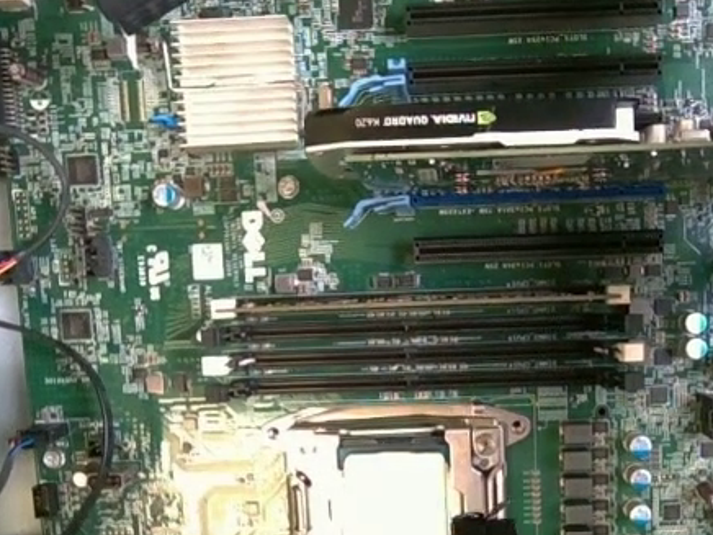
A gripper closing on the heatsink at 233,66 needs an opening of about 4 cm.
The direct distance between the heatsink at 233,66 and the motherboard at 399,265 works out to 9 cm.
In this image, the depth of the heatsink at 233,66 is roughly 23 cm.
